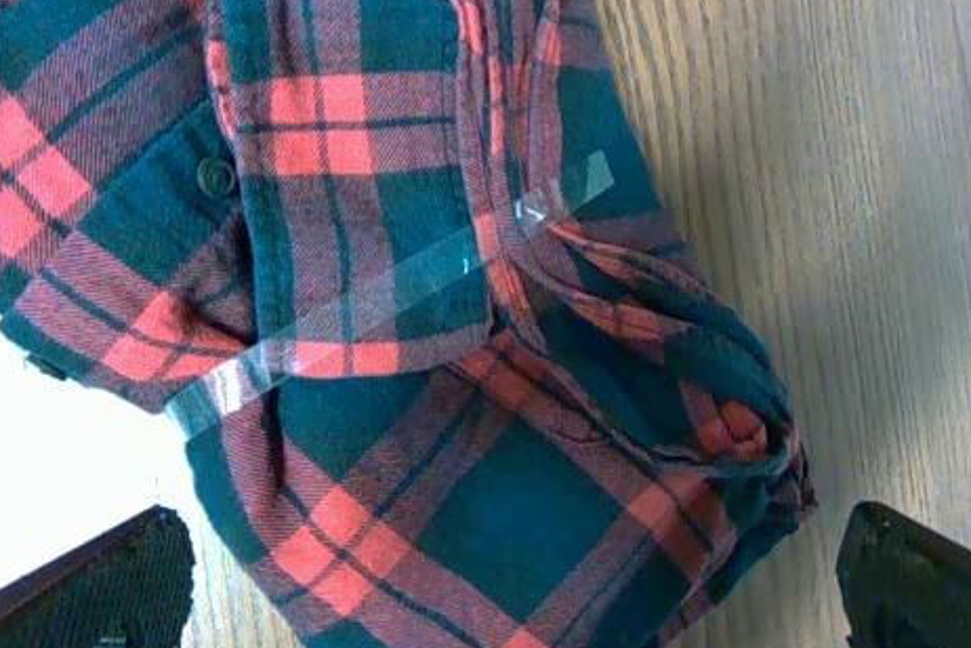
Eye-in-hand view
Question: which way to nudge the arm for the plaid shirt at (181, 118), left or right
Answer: left

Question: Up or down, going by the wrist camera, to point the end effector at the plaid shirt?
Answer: up

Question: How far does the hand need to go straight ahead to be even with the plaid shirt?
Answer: 10.6 cm

